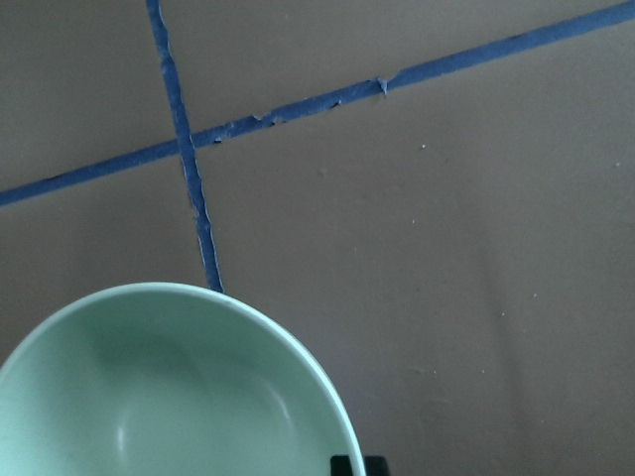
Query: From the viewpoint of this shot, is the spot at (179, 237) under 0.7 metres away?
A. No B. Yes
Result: B
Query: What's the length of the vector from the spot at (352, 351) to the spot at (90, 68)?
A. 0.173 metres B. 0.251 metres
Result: B
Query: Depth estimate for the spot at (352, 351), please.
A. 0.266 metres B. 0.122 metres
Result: A
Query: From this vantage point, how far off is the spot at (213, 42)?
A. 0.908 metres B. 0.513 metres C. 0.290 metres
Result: C
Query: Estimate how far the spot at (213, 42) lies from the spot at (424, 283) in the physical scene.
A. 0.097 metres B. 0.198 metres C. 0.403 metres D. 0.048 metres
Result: B
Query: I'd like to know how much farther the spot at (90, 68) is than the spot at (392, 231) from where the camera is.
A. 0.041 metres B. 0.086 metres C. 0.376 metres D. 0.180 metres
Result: A
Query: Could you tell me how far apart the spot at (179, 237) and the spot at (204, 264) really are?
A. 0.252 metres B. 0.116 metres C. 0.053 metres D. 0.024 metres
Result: D
